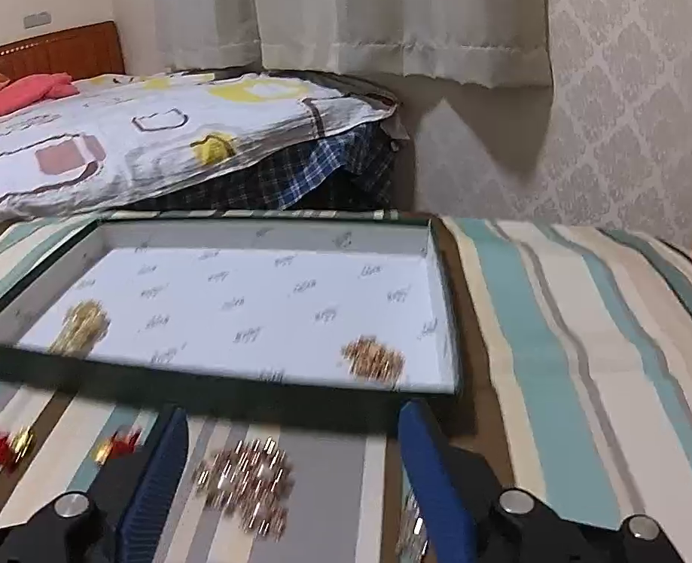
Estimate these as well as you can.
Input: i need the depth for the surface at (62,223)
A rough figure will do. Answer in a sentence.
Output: Its depth is about 52 cm.
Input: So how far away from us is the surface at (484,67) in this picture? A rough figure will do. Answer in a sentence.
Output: The depth is 74 cm.
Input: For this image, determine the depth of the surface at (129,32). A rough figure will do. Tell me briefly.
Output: Approximately 217 cm.
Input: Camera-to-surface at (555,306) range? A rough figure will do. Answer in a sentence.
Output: The camera is 34 cm from the surface at (555,306).
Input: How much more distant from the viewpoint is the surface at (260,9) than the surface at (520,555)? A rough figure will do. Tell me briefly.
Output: Roughly 109 cm.
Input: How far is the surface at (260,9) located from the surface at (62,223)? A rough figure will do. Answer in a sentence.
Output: That's roughly 96 cm.
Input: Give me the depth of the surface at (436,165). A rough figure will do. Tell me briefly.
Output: About 103 cm from the camera.
